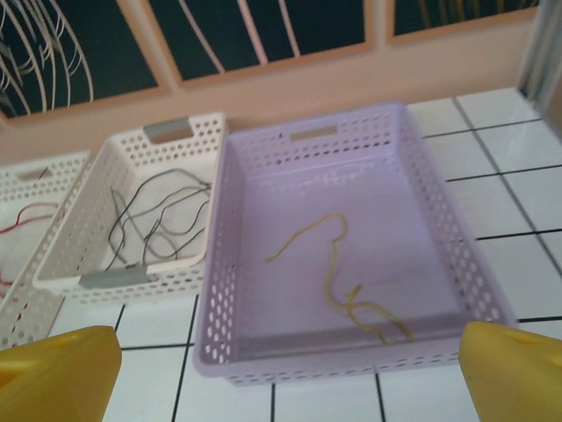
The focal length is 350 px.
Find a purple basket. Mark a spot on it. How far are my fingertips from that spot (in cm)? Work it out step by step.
Where the fingertips would meet: pixel (288, 342), depth: about 9.3 cm
Purple basket: pixel (220, 265), depth: about 37.4 cm
Ahead = object depth - fingertip depth = 37.4 - 9.3 = 28.1 cm
Right of the fingertips: about -6.7 cm
Down from the fingertips: about 2.0 cm
Total distance = sqrt(ahead^2 + right^2 + down^2) = sqrt(28.1^2 + (-6.7)^2 + 2.0^2) = 29.0 cm
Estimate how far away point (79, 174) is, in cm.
51.8
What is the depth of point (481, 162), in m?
0.475
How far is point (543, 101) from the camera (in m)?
0.563
